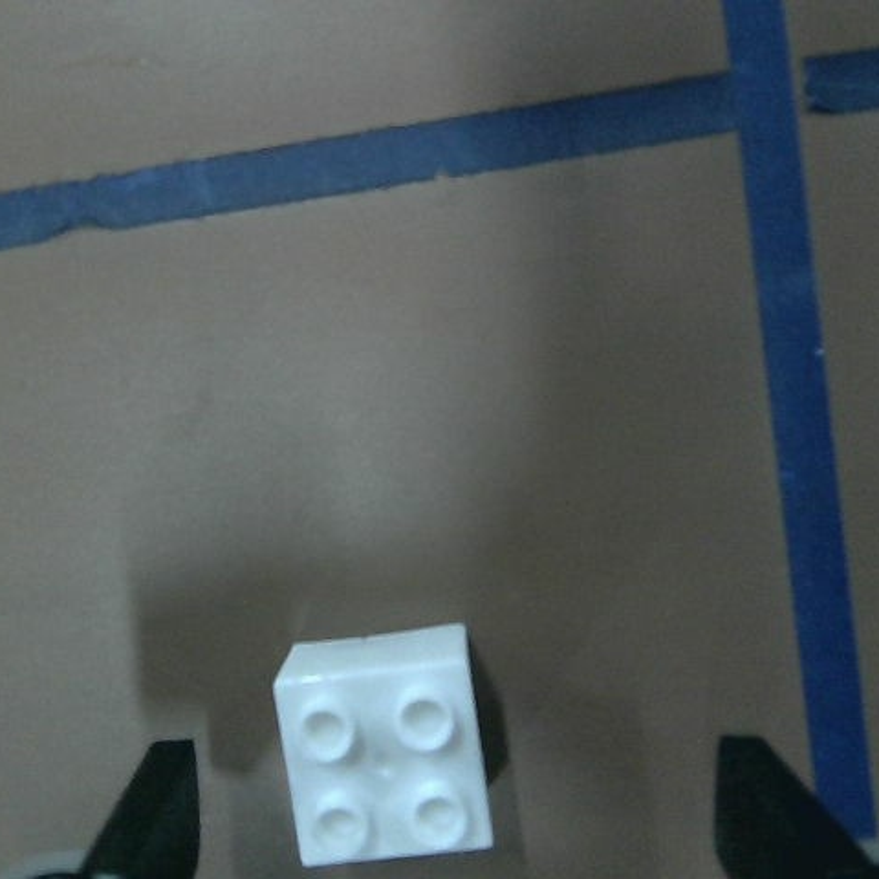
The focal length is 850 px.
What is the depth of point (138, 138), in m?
0.150
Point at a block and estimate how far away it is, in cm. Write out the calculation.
Location: (379, 731)
Edge pixels: (284, 759), (478, 735)
Apparent span = sqrt((478 - 284)^2 + (759 - 735)^2) = 195 px
Actual span ≈ 3.3 cm
Distance from the camera = focal length * actual span / apparent span = 850 * 3.3 / 195 = 14.4 cm
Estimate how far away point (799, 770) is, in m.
0.154
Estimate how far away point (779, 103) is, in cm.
14.3
